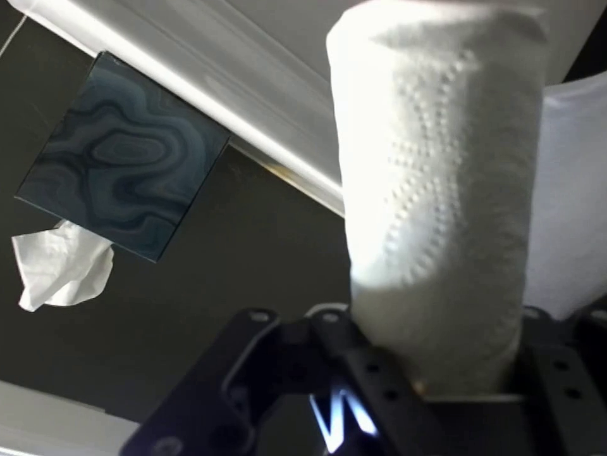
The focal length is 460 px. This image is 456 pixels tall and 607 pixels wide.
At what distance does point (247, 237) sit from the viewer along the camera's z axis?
0.57m

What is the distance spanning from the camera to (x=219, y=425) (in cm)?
8.8

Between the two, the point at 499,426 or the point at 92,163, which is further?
the point at 92,163

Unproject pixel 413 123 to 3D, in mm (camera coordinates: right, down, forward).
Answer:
(25, -24, 104)

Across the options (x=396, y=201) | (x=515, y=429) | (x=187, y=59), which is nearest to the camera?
(x=515, y=429)

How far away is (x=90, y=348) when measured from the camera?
0.54m

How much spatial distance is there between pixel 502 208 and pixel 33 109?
0.49 meters

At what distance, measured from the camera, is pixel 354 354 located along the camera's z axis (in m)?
0.10

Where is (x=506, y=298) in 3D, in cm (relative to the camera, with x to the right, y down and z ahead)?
(4.9, 1.7, 10.9)

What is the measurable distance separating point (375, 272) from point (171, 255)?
467mm

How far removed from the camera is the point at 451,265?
108 millimetres

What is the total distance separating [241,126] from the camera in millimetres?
343

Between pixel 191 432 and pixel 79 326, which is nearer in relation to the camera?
pixel 191 432

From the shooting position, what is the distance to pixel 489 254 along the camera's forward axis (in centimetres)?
10.8

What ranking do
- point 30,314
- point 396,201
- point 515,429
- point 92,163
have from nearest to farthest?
point 515,429, point 396,201, point 92,163, point 30,314

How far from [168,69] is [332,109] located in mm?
123

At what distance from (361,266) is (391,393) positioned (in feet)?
0.12

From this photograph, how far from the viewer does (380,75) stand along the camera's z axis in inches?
4.14

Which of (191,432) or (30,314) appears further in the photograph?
(30,314)

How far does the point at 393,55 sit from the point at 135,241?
33.3 centimetres

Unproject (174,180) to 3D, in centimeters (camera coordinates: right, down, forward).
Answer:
(-10.7, -4.0, 39.4)

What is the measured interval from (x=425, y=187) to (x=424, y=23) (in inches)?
1.40

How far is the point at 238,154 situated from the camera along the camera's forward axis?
54.4 centimetres
